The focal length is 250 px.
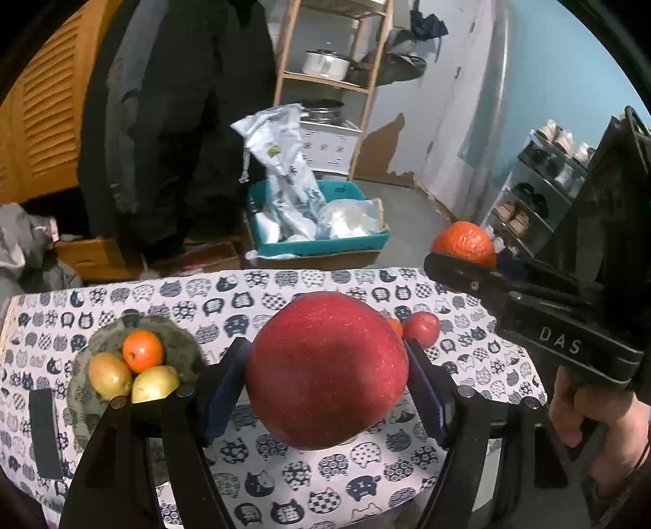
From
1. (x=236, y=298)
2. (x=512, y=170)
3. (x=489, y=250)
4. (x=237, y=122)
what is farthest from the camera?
(x=512, y=170)

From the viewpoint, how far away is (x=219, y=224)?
0.697 metres

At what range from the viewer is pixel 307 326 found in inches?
3.31

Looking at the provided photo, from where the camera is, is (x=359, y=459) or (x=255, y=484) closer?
(x=255, y=484)

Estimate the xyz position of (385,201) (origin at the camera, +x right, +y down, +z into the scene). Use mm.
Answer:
(421, -498, 1617)

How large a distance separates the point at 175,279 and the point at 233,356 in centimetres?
36.2

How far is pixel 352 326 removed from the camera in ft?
0.279

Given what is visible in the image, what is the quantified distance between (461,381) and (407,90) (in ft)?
5.676

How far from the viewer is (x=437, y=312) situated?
490 mm

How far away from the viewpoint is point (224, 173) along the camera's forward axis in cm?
54.5

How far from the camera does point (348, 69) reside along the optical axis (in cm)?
69.3

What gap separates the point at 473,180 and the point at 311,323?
5.545 feet

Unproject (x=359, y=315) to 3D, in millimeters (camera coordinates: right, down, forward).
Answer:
(13, 15, 90)

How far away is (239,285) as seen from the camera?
39.3cm

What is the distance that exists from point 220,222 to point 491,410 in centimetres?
75.1

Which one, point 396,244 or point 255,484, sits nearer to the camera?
point 255,484

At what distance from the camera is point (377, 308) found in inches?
18.09
